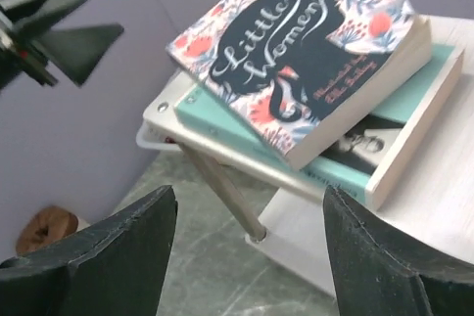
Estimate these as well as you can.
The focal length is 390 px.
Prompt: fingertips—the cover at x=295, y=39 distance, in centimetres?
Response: It's 17.5 centimetres.

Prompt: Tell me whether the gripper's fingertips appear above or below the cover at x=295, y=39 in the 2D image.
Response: The gripper's fingertips appear below the cover at x=295, y=39 in the 2D image.

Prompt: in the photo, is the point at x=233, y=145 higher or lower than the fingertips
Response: In the photo, the point at x=233, y=145 appears higher than the fingertips.

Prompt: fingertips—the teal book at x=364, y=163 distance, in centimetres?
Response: It's 11.0 centimetres.

